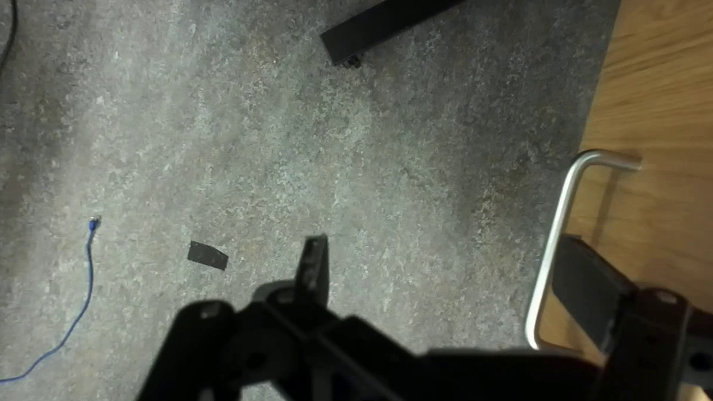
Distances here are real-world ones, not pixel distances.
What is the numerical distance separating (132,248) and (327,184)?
528 mm

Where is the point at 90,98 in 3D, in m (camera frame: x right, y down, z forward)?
(-0.657, -0.253, 1.066)

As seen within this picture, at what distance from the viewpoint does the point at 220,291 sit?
1.090 metres

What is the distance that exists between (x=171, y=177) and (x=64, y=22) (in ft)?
1.481

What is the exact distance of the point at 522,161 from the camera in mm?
981

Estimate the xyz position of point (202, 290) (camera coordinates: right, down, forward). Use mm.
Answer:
(-390, 226, 1094)

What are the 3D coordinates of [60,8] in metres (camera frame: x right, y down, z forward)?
(-0.716, -0.465, 1.044)

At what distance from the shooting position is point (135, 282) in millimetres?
1108

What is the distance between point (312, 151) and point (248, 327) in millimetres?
937

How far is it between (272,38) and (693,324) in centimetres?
102.4

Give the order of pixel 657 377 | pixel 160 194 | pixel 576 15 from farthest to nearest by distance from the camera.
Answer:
pixel 160 194 → pixel 576 15 → pixel 657 377

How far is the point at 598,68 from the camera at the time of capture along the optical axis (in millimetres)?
940

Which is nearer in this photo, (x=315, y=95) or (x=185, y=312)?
(x=185, y=312)

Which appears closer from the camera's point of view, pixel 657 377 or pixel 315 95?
pixel 657 377

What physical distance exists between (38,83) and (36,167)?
209 millimetres

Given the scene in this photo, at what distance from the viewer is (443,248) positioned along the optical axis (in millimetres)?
1016

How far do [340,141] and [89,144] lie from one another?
0.633 m

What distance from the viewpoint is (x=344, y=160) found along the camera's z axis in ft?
3.370

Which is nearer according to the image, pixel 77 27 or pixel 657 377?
pixel 657 377

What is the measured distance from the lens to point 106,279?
1114 mm

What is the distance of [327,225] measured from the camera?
1.046 meters

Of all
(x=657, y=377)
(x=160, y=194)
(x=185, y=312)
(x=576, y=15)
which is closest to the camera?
(x=657, y=377)

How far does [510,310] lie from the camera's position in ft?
3.309
